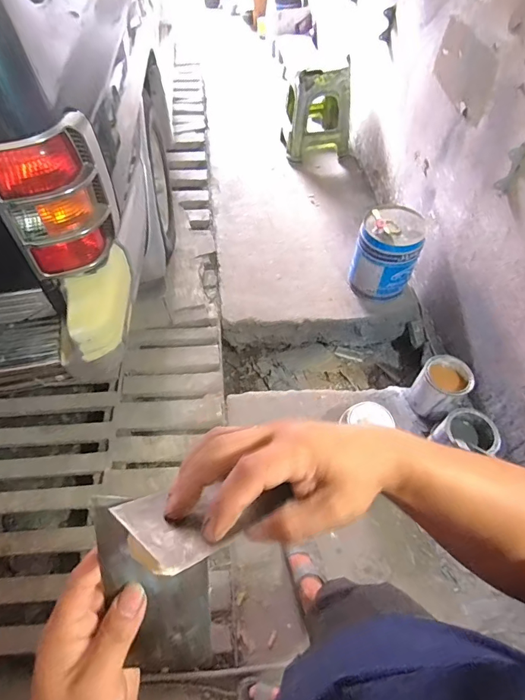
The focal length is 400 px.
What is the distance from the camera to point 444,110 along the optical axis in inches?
64.64

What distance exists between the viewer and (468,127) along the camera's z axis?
4.941 feet

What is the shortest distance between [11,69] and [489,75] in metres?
1.443

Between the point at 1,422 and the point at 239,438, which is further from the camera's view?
the point at 1,422

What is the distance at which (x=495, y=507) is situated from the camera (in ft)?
0.986

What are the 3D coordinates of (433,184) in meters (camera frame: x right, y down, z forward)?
(0.752, -0.732, 1.801)

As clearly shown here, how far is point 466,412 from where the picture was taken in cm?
140.8

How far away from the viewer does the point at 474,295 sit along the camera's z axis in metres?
1.558

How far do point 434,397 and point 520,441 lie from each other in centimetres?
29.3

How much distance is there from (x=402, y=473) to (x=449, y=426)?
1.256 metres

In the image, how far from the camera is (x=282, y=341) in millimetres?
2019

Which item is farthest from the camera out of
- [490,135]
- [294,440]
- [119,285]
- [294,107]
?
[294,107]

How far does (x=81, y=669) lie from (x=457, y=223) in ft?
5.952

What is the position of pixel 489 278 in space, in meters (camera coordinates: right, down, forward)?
(0.803, -0.253, 1.457)

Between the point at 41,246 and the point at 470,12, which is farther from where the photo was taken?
the point at 470,12

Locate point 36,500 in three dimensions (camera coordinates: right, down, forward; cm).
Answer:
(-77.7, 51.4, 135.6)

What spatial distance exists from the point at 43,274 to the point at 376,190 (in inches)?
84.30

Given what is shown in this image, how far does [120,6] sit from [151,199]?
0.625 metres

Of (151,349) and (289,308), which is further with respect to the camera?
(289,308)

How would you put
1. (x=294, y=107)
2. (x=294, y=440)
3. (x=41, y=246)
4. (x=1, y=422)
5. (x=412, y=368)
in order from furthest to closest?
(x=294, y=107)
(x=412, y=368)
(x=1, y=422)
(x=41, y=246)
(x=294, y=440)

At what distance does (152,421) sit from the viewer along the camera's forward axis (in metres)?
1.589

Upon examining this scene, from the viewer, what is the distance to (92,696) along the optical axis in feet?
0.798

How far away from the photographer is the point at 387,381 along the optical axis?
2.032 metres
